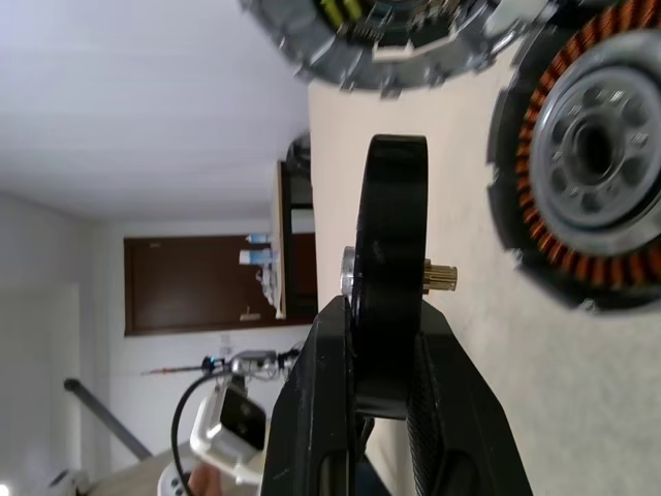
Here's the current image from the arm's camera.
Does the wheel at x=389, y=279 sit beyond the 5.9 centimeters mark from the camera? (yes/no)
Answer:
Yes
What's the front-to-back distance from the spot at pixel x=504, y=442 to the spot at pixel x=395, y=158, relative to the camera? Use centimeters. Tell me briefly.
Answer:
2.8 centimeters behind.
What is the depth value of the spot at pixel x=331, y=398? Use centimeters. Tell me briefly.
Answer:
Somewhere near 6.5 centimeters.
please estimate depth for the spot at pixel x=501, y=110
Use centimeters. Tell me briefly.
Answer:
Maybe 13.6 centimeters.
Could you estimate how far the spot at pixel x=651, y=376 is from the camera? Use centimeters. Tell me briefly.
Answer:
Somewhere near 13.1 centimeters.
